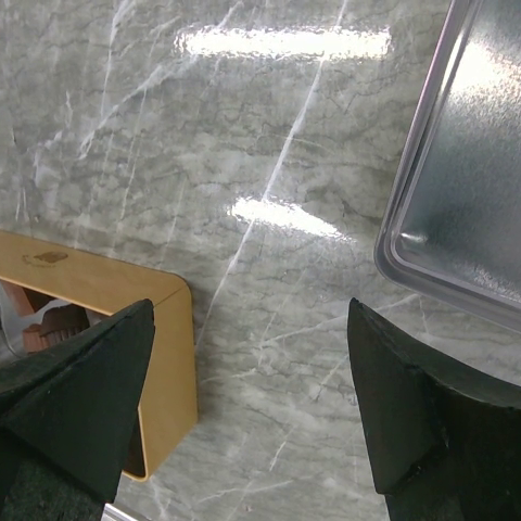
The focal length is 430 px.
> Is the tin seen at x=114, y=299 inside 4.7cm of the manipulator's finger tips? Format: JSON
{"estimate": false}
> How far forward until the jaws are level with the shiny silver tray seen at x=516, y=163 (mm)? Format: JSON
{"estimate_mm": 44}
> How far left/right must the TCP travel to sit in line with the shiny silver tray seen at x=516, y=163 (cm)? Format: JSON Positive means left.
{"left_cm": -9.7}
